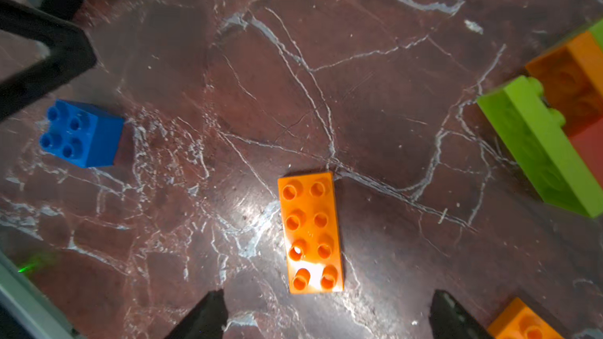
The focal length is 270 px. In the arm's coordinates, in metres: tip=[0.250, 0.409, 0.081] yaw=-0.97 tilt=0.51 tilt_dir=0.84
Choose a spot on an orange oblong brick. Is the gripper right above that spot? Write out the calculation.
Orange oblong brick: pixel (586, 88)
Where the gripper would land: (340, 251)
Offset right in the image ~ 0.108 m
Offset up in the image ~ 0.078 m
Image right, in the arm's axes = (cos(yaw), sin(yaw)) = (cos(-0.97), sin(-0.97)) = (0.565, -0.825)
Image up, in the arm's axes = (-sin(yaw), cos(yaw)) = (0.825, 0.565)
Move = offset right * image right + offset up * image up = 0.108 * (0.565, -0.825) + 0.078 * (0.825, 0.565) = (0.125, -0.045) m
New position = tip + move = (0.250, 0.409) + (0.125, -0.045) = (0.375, 0.364) m
Distance to move = sqrt(0.125**2 + (-0.045)**2) = 0.133 m
Lined up (within 0.02 m)? 0.133 >= 0.02, so no
